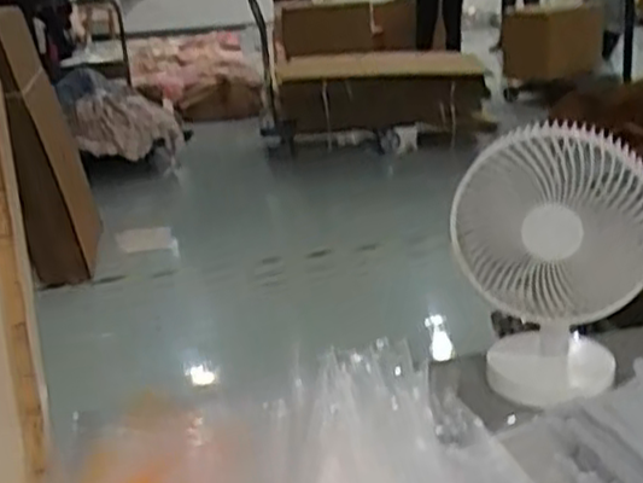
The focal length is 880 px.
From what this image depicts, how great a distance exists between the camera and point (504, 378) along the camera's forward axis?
910 millimetres

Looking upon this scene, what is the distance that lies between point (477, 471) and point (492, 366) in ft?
0.76

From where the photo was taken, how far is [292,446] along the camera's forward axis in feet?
2.43

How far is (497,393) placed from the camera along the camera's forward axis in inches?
35.63

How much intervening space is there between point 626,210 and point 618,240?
27 mm

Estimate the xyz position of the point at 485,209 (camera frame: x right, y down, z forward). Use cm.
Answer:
(15.7, -3.1, 84.1)

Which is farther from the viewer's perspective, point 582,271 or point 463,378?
point 463,378

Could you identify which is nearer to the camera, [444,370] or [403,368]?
[403,368]

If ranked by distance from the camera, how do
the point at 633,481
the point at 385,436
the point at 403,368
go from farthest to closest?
1. the point at 403,368
2. the point at 385,436
3. the point at 633,481

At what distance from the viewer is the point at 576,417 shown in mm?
755

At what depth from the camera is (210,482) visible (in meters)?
0.71

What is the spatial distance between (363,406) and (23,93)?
213.3cm

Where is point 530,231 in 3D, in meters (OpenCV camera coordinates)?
(0.189, -0.009, 0.798)

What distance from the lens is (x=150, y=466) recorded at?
29.93 inches

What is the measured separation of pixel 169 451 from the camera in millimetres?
785

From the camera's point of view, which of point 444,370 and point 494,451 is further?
point 444,370

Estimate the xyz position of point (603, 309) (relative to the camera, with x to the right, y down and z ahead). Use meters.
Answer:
(0.257, 0.062, 0.802)

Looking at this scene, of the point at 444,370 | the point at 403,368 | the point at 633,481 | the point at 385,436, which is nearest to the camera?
the point at 633,481

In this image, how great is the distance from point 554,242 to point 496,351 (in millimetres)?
178

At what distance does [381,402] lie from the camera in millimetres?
772

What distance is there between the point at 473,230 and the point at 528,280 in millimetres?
71

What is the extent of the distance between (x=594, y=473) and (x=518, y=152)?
289 mm

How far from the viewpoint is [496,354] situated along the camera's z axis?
3.033 feet
